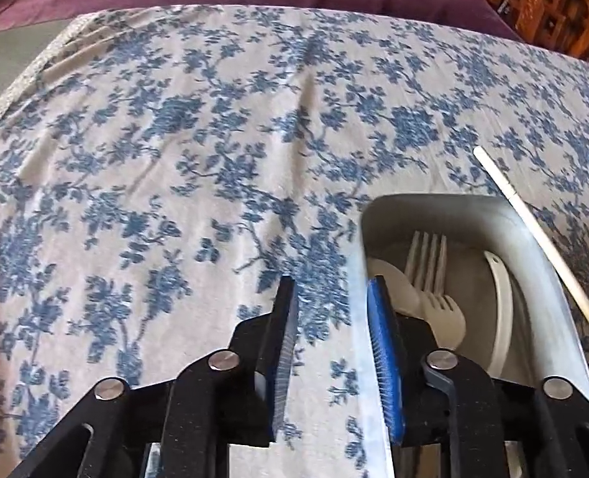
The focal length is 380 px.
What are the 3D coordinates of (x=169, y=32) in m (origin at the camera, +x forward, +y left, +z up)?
(0.440, 0.176, 0.270)

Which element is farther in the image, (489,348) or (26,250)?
(26,250)

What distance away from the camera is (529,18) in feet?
2.48

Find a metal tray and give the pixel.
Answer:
(561, 298)

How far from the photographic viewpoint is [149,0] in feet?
2.54

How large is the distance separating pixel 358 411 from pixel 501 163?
267 millimetres

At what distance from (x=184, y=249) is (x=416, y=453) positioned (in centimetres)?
19.4

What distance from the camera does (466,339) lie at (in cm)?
22.1

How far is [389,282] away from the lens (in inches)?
8.91

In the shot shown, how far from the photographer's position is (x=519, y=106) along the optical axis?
390 mm

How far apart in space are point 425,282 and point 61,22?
2.120 ft

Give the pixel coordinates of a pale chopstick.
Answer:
[540,230]

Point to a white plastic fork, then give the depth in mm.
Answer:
[443,308], 213 mm

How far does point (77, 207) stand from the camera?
26.9cm

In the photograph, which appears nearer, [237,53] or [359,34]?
[237,53]

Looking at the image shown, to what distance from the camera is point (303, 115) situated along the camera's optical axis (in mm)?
343

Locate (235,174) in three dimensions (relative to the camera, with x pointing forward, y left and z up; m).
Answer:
(0.298, 0.047, 0.050)

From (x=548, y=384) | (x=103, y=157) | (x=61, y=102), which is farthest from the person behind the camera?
(x=61, y=102)

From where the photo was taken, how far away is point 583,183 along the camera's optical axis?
31.7 cm

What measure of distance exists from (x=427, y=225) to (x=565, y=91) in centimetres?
42.1
